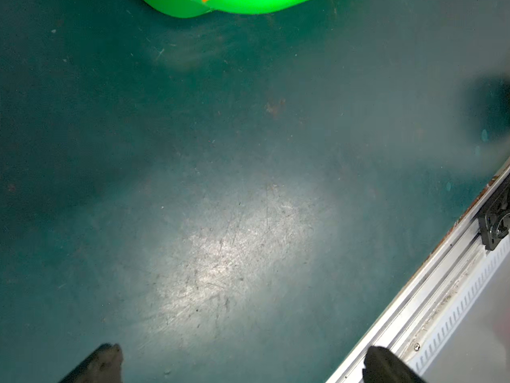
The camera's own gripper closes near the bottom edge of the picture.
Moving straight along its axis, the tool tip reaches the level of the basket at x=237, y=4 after 7 centimeters.
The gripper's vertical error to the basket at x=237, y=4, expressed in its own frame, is 11 centimeters up.
